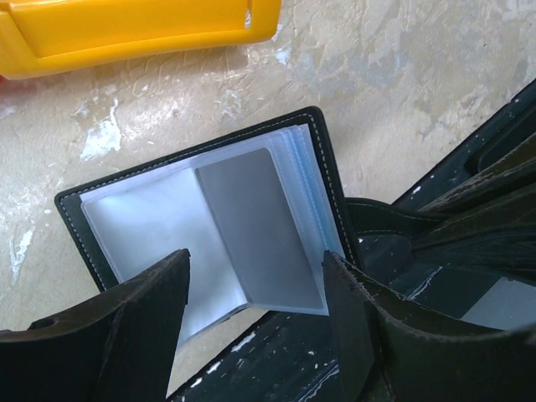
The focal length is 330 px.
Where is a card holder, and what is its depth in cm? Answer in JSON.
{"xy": [249, 198], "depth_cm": 16.0}
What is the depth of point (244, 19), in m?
0.15
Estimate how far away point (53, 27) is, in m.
0.12
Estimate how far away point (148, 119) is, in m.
0.17
